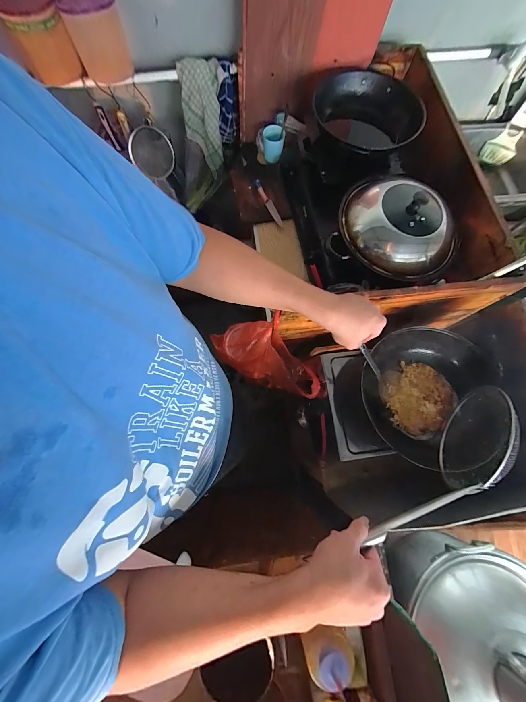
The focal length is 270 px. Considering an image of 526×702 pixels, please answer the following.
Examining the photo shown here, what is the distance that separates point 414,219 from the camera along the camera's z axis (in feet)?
2.140

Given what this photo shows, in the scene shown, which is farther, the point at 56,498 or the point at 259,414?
the point at 259,414

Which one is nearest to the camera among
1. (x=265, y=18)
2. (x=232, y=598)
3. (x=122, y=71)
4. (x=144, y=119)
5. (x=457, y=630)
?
(x=232, y=598)

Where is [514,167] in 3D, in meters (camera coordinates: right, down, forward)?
(1.167, -0.853, 1.236)

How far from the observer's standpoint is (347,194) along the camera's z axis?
2.437 feet

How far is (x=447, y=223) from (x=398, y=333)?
35.3 centimetres

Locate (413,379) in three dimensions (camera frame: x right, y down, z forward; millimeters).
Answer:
(385, 73, 679)

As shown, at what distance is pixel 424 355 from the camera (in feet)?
2.188

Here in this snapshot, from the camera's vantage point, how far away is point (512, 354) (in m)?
0.568

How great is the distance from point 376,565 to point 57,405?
0.380 meters

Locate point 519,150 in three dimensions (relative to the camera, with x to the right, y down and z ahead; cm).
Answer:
(115.6, -90.0, 119.7)

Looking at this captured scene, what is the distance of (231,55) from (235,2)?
0.105 metres

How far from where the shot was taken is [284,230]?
0.893 meters

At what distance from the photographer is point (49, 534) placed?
0.583ft

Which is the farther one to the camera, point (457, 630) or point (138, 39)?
point (138, 39)

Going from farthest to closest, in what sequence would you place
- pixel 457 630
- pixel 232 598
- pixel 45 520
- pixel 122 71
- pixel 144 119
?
pixel 144 119
pixel 122 71
pixel 457 630
pixel 232 598
pixel 45 520

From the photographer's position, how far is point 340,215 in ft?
2.306

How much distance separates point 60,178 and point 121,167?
0.084 metres

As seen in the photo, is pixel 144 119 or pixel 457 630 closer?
pixel 457 630

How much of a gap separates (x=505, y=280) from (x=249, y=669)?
2.940ft

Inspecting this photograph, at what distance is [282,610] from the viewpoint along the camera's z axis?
0.279 m

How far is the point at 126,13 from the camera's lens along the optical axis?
776 mm

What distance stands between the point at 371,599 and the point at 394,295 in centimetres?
50.7
